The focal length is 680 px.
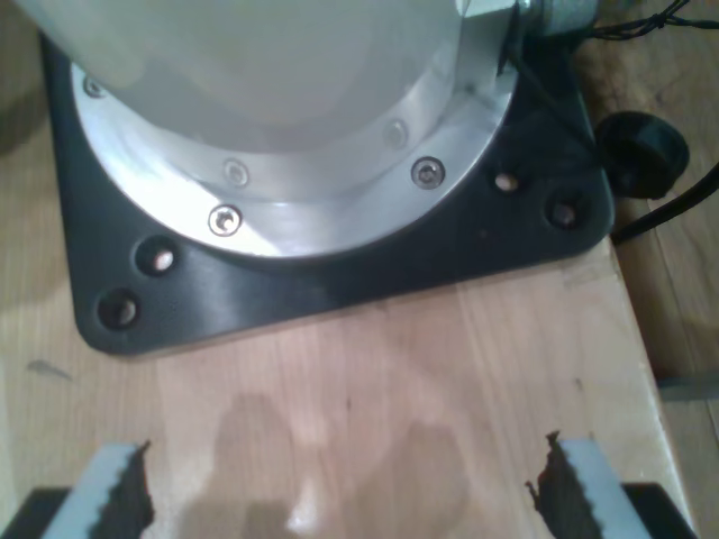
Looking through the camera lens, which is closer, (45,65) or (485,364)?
(485,364)

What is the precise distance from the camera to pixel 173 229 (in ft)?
0.589

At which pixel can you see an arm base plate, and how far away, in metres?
[338, 281], 0.185 metres

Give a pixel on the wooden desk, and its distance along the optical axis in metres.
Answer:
[371,371], 0.184 metres

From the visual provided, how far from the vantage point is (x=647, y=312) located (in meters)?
0.831

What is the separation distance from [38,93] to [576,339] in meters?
0.172

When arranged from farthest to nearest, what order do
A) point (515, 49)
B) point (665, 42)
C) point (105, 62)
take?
point (665, 42)
point (515, 49)
point (105, 62)

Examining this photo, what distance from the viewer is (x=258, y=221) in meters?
0.178

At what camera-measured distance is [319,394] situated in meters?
0.183

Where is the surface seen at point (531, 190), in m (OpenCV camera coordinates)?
(0.046, -0.023, 0.186)

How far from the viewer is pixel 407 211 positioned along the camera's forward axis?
0.176 m

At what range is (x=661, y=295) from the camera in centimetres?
83.2

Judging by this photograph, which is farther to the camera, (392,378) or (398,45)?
(392,378)

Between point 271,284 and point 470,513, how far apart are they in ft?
0.258

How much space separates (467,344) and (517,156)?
53 millimetres

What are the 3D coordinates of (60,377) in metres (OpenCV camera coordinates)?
(-0.083, 0.028, 0.190)

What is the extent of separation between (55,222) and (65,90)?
0.127 feet

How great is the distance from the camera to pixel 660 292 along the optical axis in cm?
83.3

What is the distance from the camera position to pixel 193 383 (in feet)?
0.611
